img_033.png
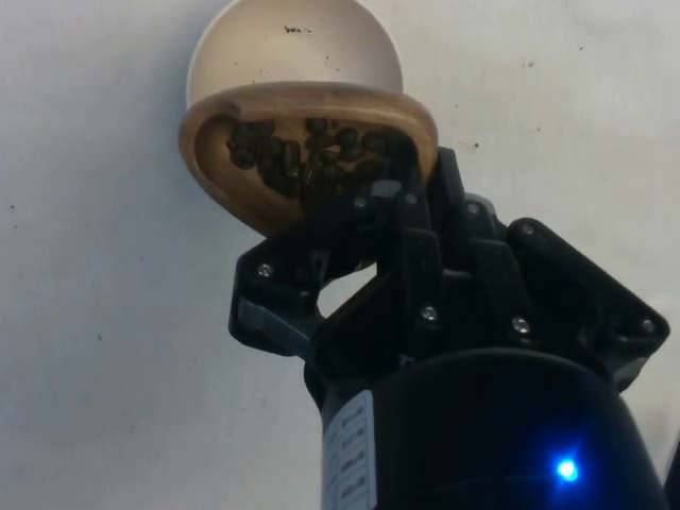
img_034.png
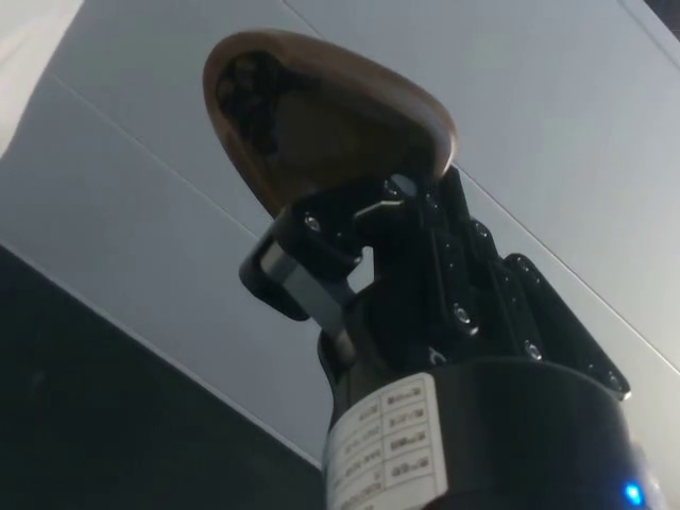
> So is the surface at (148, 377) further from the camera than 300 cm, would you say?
no
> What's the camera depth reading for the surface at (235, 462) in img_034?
Maybe 147.3 cm.
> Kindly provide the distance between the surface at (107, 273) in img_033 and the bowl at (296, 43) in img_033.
The distance is about 19.5 cm.
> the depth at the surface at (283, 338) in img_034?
141.3 cm.
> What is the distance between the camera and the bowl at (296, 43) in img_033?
Its depth is about 38.5 cm.
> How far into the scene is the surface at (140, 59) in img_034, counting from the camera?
About 113.7 cm from the camera.
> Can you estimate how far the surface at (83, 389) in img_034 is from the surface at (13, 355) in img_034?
About 14.7 cm.
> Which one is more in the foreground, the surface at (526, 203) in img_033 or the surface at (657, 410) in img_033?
The surface at (526, 203) in img_033 is closer to the camera.
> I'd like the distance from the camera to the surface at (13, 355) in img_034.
That's 126.7 cm.
